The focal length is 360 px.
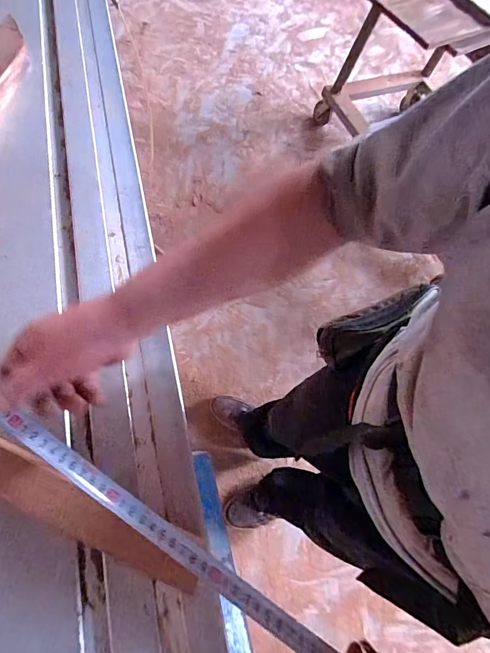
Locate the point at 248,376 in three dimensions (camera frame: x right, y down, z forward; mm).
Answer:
(-7, 162, 1322)

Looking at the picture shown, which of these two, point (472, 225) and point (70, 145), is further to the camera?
point (70, 145)

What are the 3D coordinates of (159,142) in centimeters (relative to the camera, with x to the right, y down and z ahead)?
(-40.8, -86.3, 155.8)

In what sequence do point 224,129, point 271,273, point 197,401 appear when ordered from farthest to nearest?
point 224,129
point 197,401
point 271,273

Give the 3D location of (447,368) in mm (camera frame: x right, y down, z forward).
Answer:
(136, 25, 287)

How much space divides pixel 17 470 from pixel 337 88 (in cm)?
187.5

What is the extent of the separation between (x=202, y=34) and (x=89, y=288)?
213.7cm

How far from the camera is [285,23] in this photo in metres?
2.019

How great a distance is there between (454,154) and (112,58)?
59.6cm

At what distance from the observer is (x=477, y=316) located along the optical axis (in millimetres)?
253

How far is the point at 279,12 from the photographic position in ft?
6.657

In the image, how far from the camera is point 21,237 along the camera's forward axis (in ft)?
1.387

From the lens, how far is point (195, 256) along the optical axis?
302mm

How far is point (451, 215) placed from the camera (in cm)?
25.9

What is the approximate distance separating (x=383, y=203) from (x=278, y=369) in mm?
1093

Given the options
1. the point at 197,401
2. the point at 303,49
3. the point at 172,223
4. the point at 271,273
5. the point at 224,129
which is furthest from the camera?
the point at 303,49

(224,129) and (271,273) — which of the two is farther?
(224,129)

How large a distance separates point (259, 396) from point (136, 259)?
0.920 meters

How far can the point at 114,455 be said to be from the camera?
0.373m

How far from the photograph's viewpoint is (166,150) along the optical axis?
61.23 inches

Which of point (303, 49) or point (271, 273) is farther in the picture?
point (303, 49)

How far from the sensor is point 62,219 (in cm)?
45.0

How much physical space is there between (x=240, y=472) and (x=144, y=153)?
4.349ft
